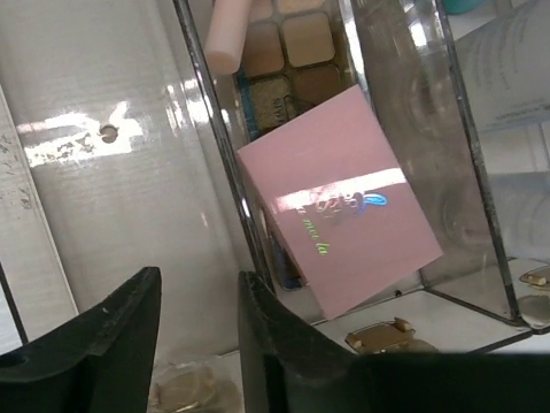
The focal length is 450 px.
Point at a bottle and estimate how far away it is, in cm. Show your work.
Location: (523, 61)
Edges: (519, 7), (544, 120)
Span in the image = sqrt((544 - 519)^2 + (120 - 7)^2) = 116 px
Real span: about 3.6 cm
Distance = focal length * real span / span in the image = 450 * 3.6 / 116 = 14.0 cm
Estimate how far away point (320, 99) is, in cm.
17.8
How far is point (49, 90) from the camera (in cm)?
18.9
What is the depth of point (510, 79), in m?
0.141
